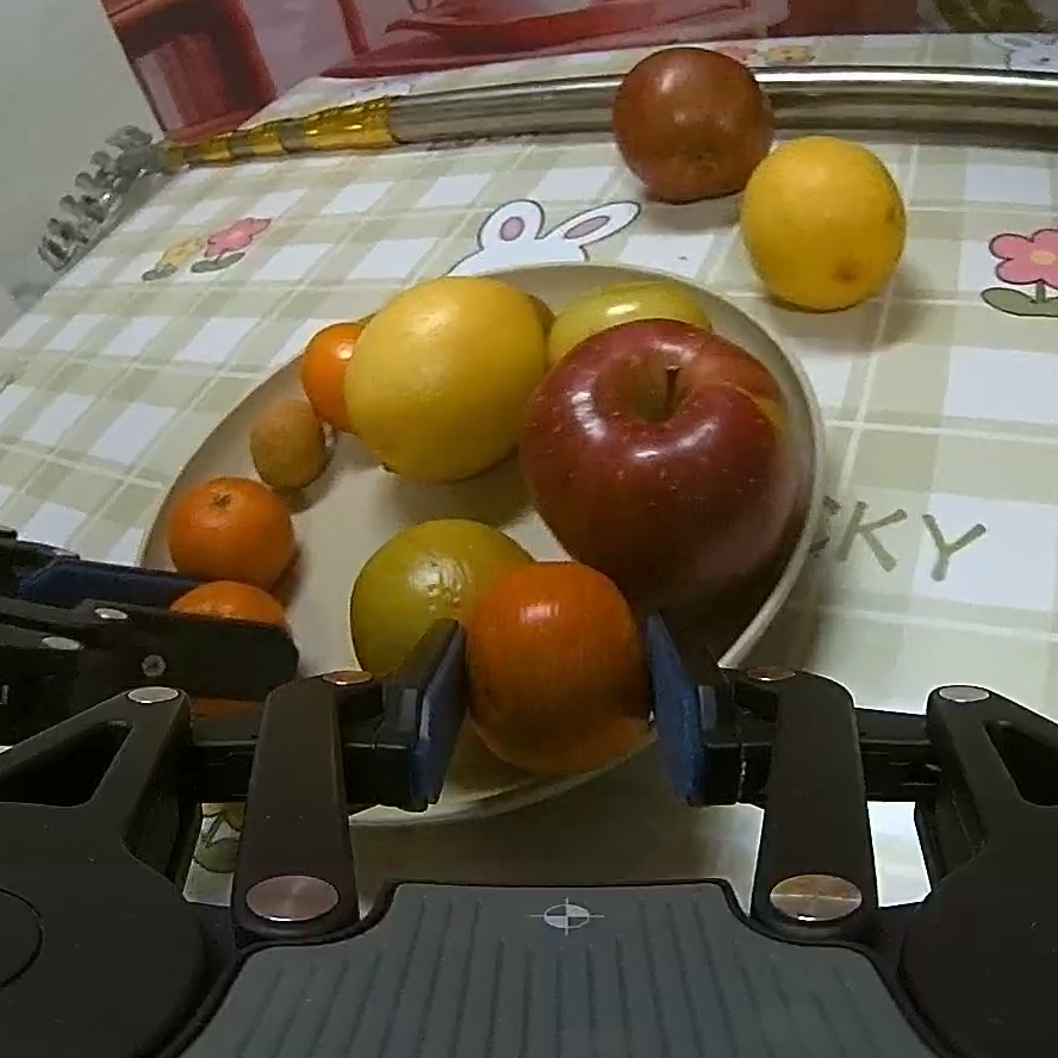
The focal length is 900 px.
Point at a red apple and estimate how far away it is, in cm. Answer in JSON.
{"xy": [659, 464], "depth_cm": 17.3}
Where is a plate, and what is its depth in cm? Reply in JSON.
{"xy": [355, 508], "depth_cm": 26.9}
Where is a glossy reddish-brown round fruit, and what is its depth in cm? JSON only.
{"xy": [692, 125], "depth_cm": 32.8}
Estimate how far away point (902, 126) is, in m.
0.359
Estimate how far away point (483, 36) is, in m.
0.768
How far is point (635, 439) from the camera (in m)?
0.176
